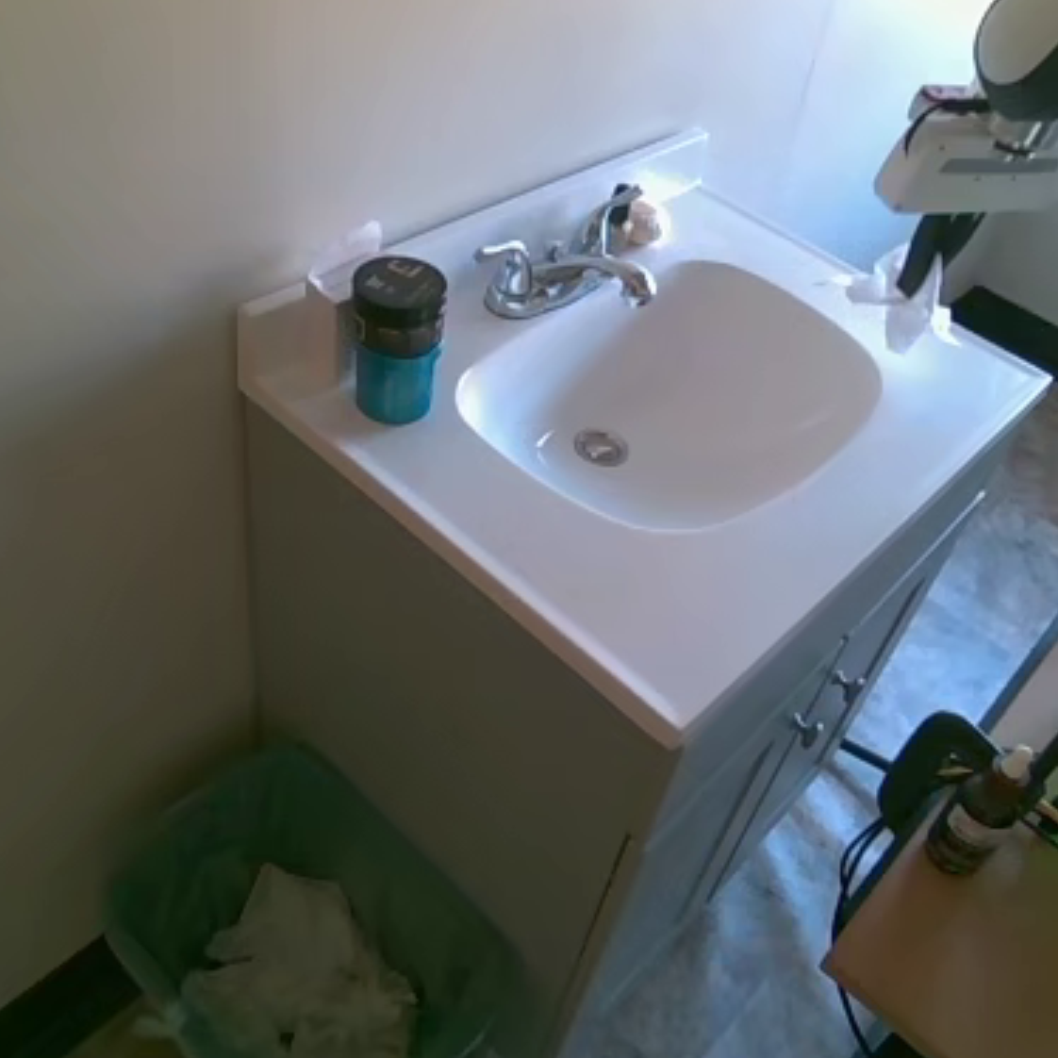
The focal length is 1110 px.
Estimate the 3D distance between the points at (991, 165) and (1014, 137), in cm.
4.4
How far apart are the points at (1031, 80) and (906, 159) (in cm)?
15.5
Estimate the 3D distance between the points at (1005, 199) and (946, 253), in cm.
6.4
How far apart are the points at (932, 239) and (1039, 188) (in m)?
0.098
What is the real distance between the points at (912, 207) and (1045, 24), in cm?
21.0
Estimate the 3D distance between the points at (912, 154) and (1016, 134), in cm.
8.0
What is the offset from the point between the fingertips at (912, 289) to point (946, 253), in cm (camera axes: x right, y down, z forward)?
1.6, -2.6, -3.8
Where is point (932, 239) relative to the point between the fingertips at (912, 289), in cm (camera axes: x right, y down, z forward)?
-0.3, -3.5, -5.6
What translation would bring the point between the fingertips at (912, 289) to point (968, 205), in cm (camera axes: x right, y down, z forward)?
1.7, -5.7, -8.6
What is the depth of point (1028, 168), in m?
0.923
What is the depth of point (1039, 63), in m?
0.709
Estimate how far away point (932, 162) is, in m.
0.868
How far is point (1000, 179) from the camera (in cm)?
91.6
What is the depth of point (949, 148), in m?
0.864
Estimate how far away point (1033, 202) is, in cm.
95.5
